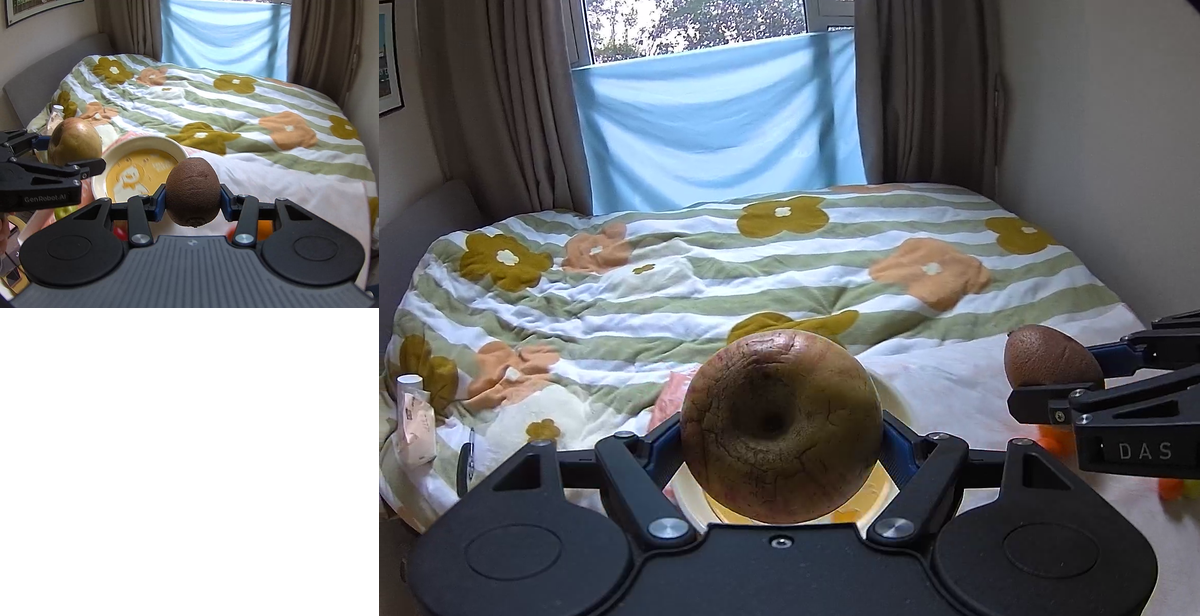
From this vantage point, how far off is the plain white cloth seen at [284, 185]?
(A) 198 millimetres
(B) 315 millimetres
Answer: B
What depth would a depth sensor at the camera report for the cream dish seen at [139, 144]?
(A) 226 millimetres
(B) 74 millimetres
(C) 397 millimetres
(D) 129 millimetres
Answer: C
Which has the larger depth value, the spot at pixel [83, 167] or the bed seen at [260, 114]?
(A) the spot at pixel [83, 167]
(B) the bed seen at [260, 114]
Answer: B
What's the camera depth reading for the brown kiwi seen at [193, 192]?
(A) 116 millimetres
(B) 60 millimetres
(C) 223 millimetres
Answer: A
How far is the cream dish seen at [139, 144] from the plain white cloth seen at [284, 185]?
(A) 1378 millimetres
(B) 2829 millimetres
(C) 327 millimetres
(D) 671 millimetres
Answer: C
